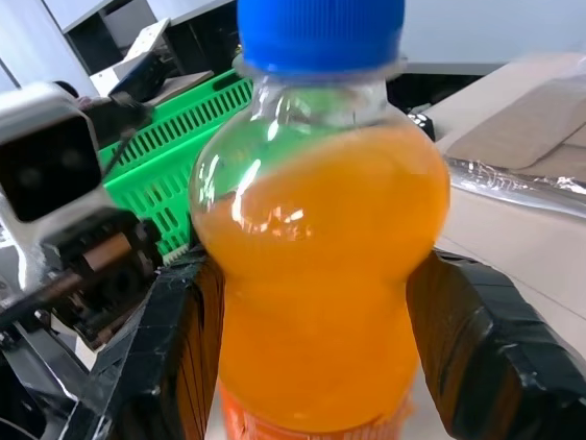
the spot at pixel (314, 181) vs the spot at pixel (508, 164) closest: the spot at pixel (314, 181)
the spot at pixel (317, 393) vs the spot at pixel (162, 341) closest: the spot at pixel (162, 341)
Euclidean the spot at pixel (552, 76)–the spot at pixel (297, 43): 59.9 centimeters
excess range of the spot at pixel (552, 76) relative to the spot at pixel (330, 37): 47.6 centimeters
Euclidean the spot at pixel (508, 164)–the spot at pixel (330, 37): 36.8 centimeters
